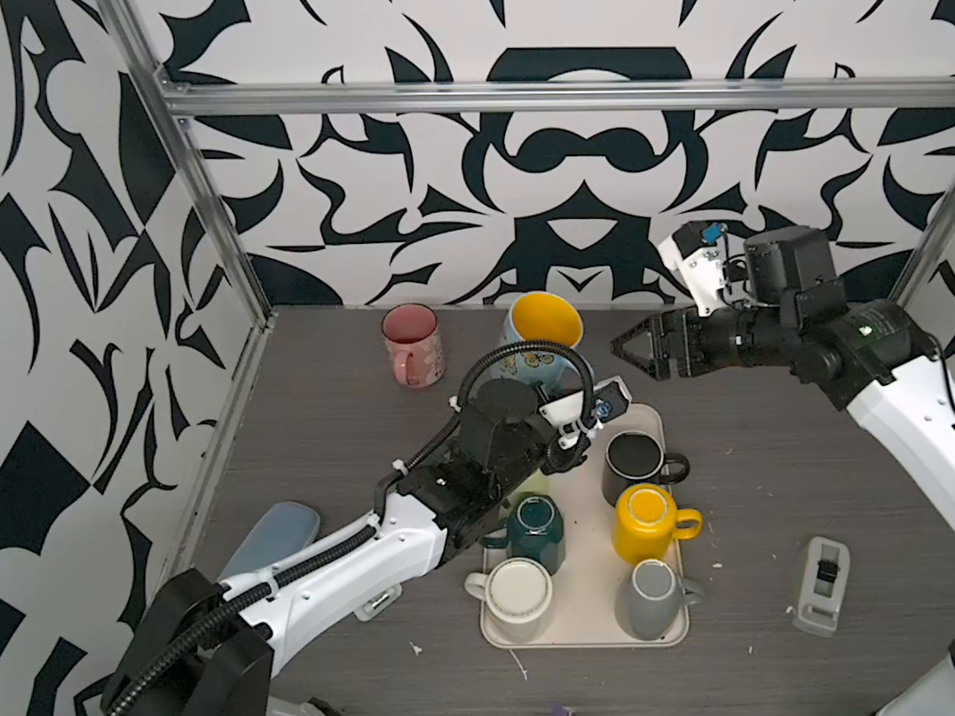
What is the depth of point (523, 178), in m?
1.076
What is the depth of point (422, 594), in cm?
89.2
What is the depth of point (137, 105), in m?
0.934
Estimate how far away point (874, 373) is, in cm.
49.5
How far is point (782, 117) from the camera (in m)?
1.001
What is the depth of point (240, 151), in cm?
102.9
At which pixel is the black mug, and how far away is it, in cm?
(634, 459), 92.4 cm
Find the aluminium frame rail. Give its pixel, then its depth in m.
(175, 98), 0.943 m
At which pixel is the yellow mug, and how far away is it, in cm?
(650, 523), 85.9 cm
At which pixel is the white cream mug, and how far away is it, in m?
(516, 593), 0.819 m
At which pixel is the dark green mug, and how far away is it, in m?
(534, 528), 0.838 m
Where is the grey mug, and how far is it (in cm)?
(648, 601), 79.1 cm
